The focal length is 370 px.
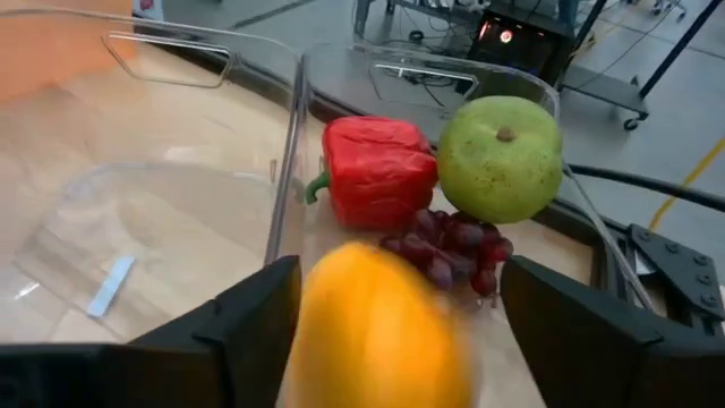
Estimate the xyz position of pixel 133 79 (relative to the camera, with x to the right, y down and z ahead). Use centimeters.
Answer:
(-23.2, -12.6, 36.2)

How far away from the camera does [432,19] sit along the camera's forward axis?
2841 millimetres

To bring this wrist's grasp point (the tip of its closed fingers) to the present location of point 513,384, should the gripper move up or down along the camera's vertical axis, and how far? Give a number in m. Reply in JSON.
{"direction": "down", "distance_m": 0.081}

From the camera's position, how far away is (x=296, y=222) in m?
0.267

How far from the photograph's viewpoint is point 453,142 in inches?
8.26

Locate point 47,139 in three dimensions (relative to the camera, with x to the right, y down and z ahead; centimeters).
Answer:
(-25.3, -5.3, 28.8)

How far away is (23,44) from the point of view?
0.298m

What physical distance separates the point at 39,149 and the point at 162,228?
13.3 centimetres

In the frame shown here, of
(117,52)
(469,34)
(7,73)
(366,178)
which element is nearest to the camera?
(366,178)

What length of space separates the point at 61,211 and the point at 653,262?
0.411 metres

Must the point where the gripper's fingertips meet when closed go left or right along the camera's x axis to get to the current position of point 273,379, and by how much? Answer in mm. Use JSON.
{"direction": "left", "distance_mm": 32}

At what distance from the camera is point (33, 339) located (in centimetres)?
18.8

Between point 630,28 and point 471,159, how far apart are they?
3910 mm

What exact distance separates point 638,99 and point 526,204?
2.525 m

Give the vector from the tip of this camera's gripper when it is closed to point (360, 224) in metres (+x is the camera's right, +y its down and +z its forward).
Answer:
(-0.014, -0.006, 0.135)

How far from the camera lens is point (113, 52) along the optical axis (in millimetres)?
362

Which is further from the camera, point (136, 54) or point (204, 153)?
point (136, 54)

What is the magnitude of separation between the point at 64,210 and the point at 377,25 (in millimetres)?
2841

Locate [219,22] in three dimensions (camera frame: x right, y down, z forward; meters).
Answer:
(-0.976, -1.227, 2.421)

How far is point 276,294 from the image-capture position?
0.082m

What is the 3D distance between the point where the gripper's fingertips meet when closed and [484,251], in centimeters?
12.2

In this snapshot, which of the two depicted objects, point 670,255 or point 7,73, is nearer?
point 670,255

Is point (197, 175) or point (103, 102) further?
point (103, 102)

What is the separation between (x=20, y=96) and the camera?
31.5 cm

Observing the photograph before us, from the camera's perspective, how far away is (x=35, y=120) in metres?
0.301

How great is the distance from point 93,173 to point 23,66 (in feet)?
0.428

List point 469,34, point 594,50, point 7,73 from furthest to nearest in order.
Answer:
1. point 594,50
2. point 469,34
3. point 7,73
